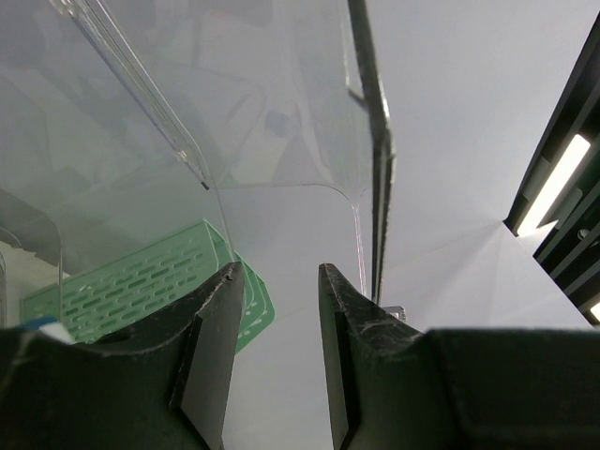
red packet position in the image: No red packet in view
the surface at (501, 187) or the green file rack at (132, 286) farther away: surface at (501, 187)
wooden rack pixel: Not in frame
